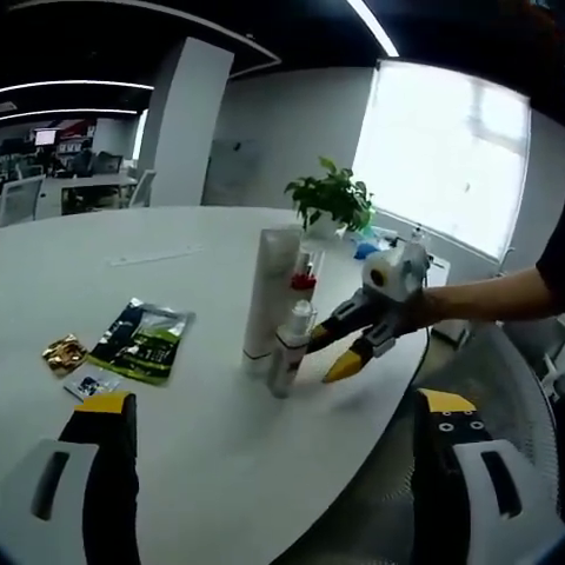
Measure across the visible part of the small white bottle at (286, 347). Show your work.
Physical span ≈ 3.3 cm
Endpoints: (275, 344), (305, 352)
Apparent span = √((305 − 275)² + (352 − 344)²) = 31 px
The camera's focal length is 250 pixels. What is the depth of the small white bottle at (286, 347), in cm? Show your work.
Distance = focal length × physical span ÷ apparent span = 250 × 3.3 ÷ 31 = 26.6 cm
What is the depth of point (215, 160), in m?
3.611
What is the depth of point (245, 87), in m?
2.986
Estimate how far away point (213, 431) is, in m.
0.219
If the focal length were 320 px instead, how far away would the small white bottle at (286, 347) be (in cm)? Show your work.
Distance = focal length × physical span ÷ apparent span = 320 × 3.3 ÷ 31 = 34.1 cm
